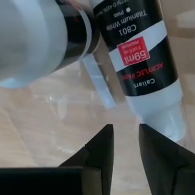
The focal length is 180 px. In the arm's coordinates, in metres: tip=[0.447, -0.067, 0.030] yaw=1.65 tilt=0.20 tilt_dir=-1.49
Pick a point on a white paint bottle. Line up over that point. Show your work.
White paint bottle: at (142, 59)
Going straight down, the gripper lands at: (129, 112)
Offset right in the picture: about 0.008 m
Offset up in the picture: about 0.043 m
Picture right, in the arm's axes = (cos(yaw), sin(yaw)) = (cos(1.65), sin(1.65)) = (-0.079, 0.997)
Picture up, in the arm's axes = (-sin(yaw), cos(yaw)) = (-0.997, -0.079)
Move = offset right * picture right + offset up * picture up = 0.008 * (-0.079, 0.997) + 0.043 * (-0.997, -0.079) = (-0.044, 0.005) m
Target = tip + move = (0.447, -0.067) + (-0.044, 0.005) = (0.403, -0.062) m
Distance to move = sqrt((-0.044)^2 + 0.005^2) = 0.044 m
Lined up to begin with (within 0.02 m)? 0.044 >= 0.02, so no
